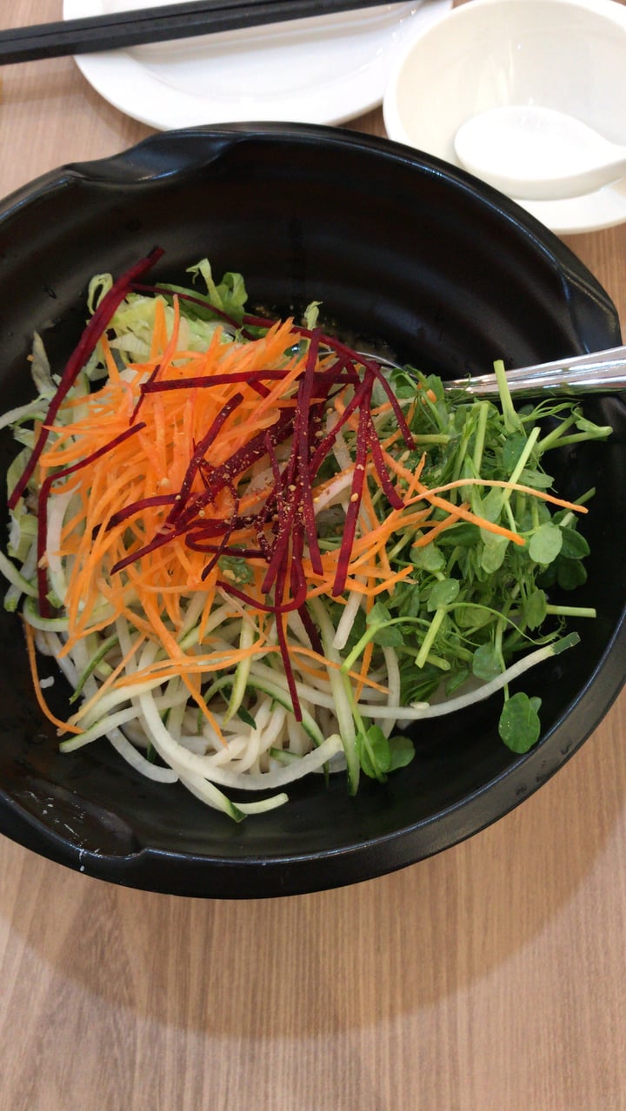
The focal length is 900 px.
> Quick question, how long is the dark red vegetable strip at <81, 360>?
10.0 centimeters
> Can you estimate how wide the shredded carrot at <38, 685> actually is?
0.2 centimeters
> Find the depth of the dark red vegetable strip at <81, 360>.
30.6 centimeters
> How far is the shredded carrot at <38, 685> from me, looking through this camera?
29.5 centimeters
> What's the dark red vegetable strip at <81, 360>'s width?
0.5 centimeters
